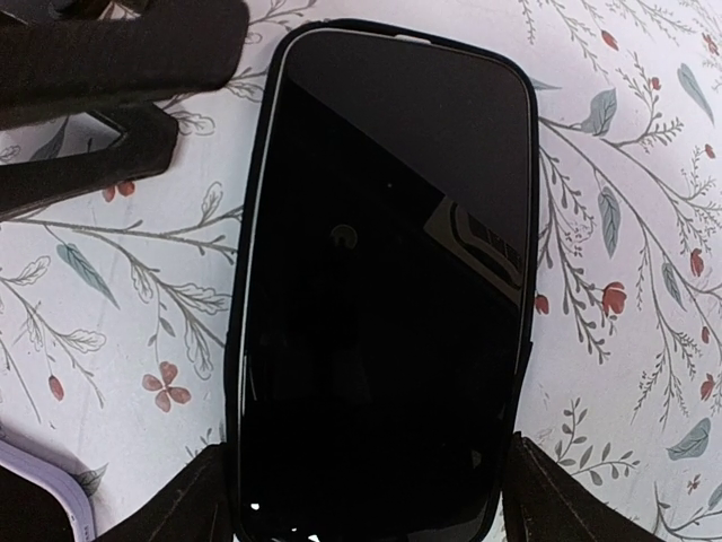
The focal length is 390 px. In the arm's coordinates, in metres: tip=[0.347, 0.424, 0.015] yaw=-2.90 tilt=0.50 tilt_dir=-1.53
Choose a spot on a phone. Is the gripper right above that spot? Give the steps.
Phone: pixel (377, 350)
Going straight down, the gripper lands at: (368, 466)
Error right in the image ≈ 0.004 m
Error up in the image ≈ 0.032 m
Image right, in the arm's axes = (cos(yaw), sin(yaw)) = (cos(-2.90), sin(-2.90)) = (-0.971, -0.239)
Image up, in the arm's axes = (-sin(yaw), cos(yaw)) = (0.239, -0.971)
Move = error right * image right + error up * image up = 0.004 * (-0.971, -0.239) + 0.032 * (0.239, -0.971) = (0.004, -0.032) m
Goal = tip + move = (0.347, 0.424) + (0.004, -0.032) = (0.351, 0.392) m
Length of the move = sqrt(0.004^2 + (-0.032)^2) = 0.032 m
Lined up (within 0.02 m)? 0.032 >= 0.02, so no
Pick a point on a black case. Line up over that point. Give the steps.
Black case: pixel (367, 27)
Going straight down, the gripper lands at: (368, 466)
Error right in the image ≈ 0.003 m
Error up in the image ≈ 0.126 m
Image right, in the arm's axes = (cos(yaw), sin(yaw)) = (cos(-2.90), sin(-2.90)) = (-0.971, -0.239)
Image up, in the arm's axes = (-sin(yaw), cos(yaw)) = (0.239, -0.971)
Move = error right * image right + error up * image up = 0.003 * (-0.971, -0.239) + 0.126 * (0.239, -0.971) = (0.027, -0.123) m
Goal = tip + move = (0.347, 0.424) + (0.027, -0.123) = (0.374, 0.301) m
Length of the move = sqrt(0.027^2 + (-0.123)^2) = 0.126 m
Lined up before moving (within 0.02 m)? 0.126 >= 0.02, so no
